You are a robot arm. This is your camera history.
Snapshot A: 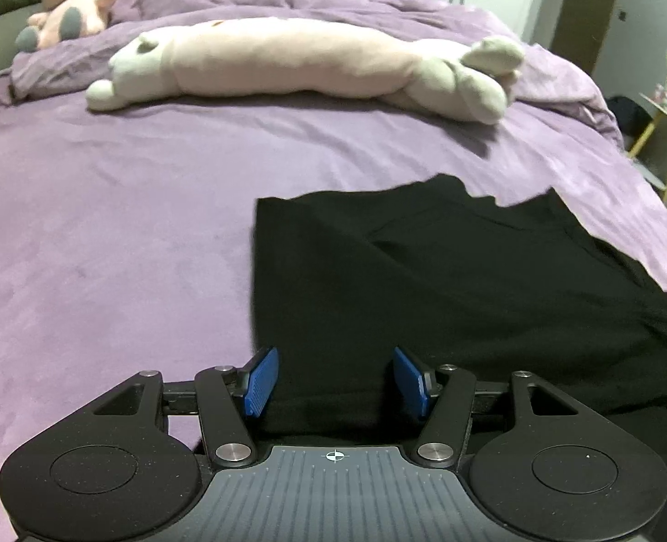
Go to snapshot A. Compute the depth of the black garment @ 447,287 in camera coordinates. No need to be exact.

20 centimeters

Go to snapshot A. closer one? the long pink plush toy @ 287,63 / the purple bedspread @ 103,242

The purple bedspread

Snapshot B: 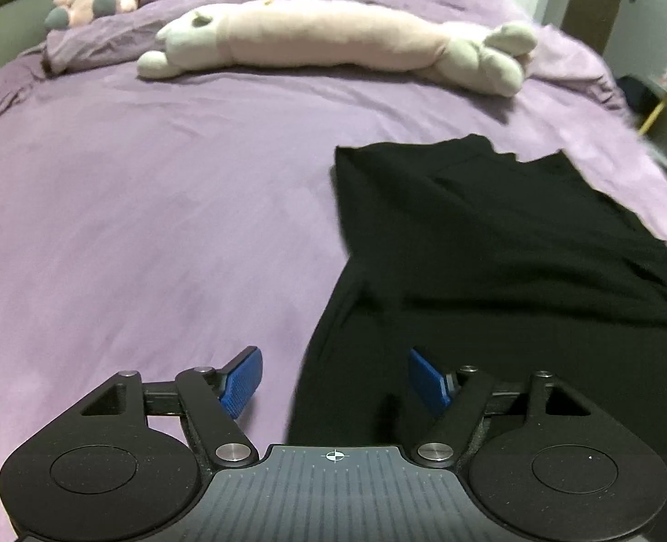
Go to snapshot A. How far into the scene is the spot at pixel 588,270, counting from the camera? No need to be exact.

26 centimeters

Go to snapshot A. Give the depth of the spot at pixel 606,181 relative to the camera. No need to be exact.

43 centimeters

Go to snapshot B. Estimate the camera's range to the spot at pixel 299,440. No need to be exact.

16 centimeters

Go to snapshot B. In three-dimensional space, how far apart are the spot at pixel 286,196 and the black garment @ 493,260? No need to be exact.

18 centimeters

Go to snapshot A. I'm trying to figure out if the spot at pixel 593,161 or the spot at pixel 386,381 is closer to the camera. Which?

The spot at pixel 386,381

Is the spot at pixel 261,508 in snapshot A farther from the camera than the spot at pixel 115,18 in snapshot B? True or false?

False

